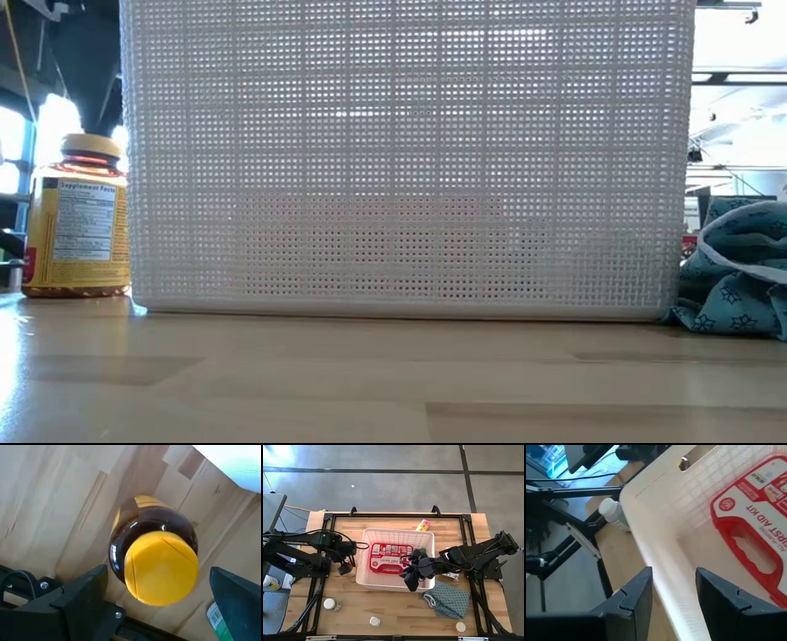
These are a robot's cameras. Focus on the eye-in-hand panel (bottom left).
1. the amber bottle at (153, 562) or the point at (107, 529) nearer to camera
The amber bottle at (153, 562)
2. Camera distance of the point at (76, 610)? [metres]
0.068 metres
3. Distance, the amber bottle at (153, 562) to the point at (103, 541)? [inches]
5.9 inches
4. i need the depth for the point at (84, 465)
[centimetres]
20.7 centimetres
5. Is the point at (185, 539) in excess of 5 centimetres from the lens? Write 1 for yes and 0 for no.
1
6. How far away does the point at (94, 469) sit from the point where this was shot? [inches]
8.2 inches
